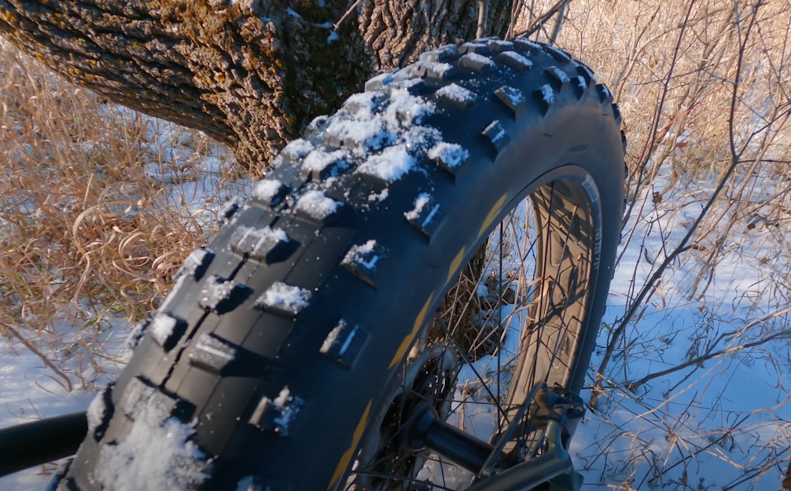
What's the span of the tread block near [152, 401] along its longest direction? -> 3.0 centimetres.
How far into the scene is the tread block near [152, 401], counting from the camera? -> 23.0 centimetres.
